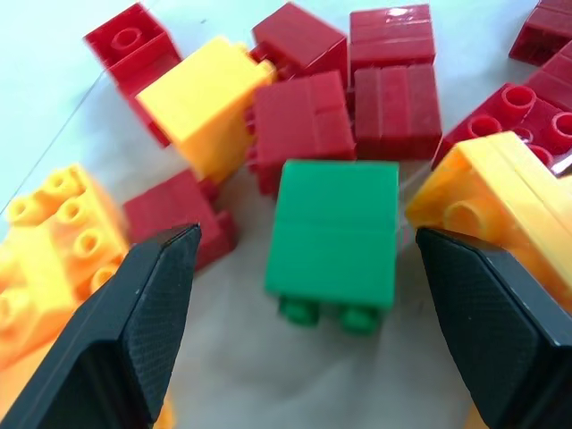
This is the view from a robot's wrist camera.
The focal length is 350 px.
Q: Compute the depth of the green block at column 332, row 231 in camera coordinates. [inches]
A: Roughly 3.5 in.
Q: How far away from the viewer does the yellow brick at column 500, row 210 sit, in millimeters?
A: The yellow brick at column 500, row 210 sits about 83 mm away.
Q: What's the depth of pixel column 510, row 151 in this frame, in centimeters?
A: Pixel column 510, row 151 sits about 8.8 cm away.
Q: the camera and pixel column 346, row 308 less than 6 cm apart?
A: No.
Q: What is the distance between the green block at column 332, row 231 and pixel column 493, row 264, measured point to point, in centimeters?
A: I'd say 3.6 cm.
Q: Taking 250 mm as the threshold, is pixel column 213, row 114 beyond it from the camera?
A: No.
